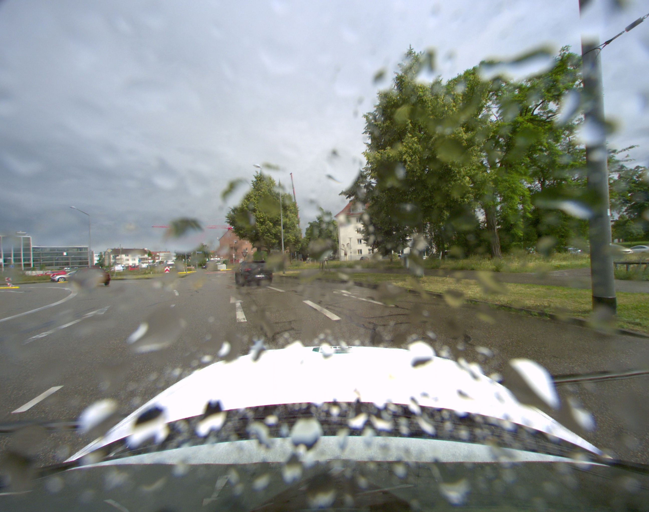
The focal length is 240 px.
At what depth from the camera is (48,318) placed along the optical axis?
7300 mm

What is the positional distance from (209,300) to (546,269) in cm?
1828

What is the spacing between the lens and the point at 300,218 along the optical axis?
1603 inches

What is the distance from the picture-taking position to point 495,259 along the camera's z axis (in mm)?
17058

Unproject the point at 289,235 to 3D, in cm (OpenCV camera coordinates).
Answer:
(-431, -206, 2648)

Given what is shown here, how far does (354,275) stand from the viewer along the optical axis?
59.7 feet

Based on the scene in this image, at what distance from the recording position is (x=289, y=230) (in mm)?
26732

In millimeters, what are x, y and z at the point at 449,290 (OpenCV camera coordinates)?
(4430, 1289, 8931)

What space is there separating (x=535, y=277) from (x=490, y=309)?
26.2ft

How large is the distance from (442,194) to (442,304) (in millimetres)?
5431

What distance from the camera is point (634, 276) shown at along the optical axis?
33.1 feet

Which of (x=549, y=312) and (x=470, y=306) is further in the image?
(x=470, y=306)

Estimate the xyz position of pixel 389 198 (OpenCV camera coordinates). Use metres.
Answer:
(3.39, -3.09, 13.62)

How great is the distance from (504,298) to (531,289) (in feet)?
8.80

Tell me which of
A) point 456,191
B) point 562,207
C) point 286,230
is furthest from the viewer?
point 286,230

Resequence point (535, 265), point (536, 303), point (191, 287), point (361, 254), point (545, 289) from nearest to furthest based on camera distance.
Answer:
point (536, 303)
point (545, 289)
point (535, 265)
point (191, 287)
point (361, 254)

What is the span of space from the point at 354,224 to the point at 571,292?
55.4 meters

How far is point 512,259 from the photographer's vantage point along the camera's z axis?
710 inches

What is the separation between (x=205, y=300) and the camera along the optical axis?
9.79 metres

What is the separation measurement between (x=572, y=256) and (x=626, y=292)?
534 inches

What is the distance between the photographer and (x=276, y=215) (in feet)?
84.7

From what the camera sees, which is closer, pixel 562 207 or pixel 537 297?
pixel 537 297
